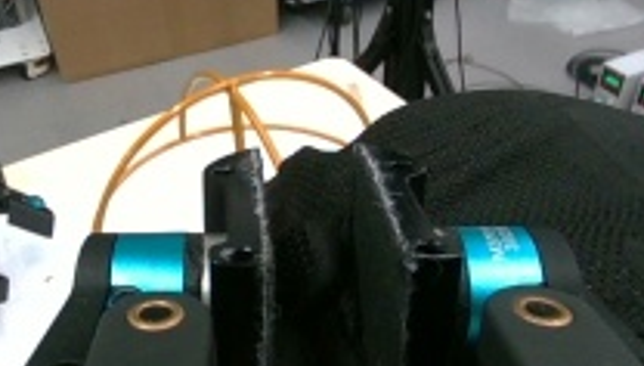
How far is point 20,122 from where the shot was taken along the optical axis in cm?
183.9

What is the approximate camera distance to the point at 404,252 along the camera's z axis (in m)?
0.08

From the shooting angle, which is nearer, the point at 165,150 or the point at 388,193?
the point at 388,193

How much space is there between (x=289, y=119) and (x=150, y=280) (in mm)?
653

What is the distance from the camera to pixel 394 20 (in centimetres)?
155.0

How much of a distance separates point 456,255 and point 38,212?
19.46 inches

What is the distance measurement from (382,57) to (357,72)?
31.71 inches

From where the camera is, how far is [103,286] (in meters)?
0.08

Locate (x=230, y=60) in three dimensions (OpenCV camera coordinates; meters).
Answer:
(-0.293, -0.388, 2.115)

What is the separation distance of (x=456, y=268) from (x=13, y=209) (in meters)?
0.50

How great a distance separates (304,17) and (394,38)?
83.1 cm

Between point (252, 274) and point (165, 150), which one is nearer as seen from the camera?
point (252, 274)

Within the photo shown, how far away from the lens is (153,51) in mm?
2097

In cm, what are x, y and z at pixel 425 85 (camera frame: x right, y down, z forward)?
(24.1, -23.3, 164.4)

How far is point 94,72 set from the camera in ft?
6.77

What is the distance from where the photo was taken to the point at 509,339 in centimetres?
6.7

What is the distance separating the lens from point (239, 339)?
0.08 metres

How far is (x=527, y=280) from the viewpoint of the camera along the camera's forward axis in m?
0.08

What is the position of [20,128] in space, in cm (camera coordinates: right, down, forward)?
(-85.3, -15.3, 181.2)

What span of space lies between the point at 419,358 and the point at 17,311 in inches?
20.15
